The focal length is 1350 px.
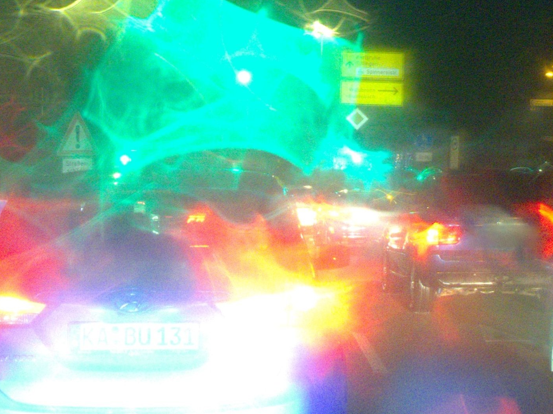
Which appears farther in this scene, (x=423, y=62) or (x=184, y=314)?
(x=423, y=62)

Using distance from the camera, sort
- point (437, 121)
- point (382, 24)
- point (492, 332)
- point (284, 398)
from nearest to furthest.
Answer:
point (284, 398) → point (492, 332) → point (437, 121) → point (382, 24)

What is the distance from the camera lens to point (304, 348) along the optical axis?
5.34 m

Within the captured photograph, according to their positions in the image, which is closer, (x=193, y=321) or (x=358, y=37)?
(x=193, y=321)

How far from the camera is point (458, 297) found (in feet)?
49.7

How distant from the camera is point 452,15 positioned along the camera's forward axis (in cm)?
4799

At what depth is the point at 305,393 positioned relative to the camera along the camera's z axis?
5301mm

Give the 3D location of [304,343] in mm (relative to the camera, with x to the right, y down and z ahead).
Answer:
(109, 529, 5276)

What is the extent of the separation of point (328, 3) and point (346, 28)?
43.7 inches

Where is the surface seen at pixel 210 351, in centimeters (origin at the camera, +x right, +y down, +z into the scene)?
(-26, 56, 525)

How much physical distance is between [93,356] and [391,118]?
4361 centimetres

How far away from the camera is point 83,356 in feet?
17.1

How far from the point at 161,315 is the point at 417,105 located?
4365 centimetres

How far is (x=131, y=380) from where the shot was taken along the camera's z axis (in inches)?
206

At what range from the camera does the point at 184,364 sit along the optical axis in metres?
5.26

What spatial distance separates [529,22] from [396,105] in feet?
18.0

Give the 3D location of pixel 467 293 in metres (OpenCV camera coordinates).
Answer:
(2.14, 0.96, 15.16)

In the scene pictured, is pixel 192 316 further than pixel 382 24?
No

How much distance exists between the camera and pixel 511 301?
49.5 feet

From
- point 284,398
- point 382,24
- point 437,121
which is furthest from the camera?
point 382,24

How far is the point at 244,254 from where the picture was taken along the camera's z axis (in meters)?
5.34

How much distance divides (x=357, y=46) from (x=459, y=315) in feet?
111

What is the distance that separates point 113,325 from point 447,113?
39.8 metres
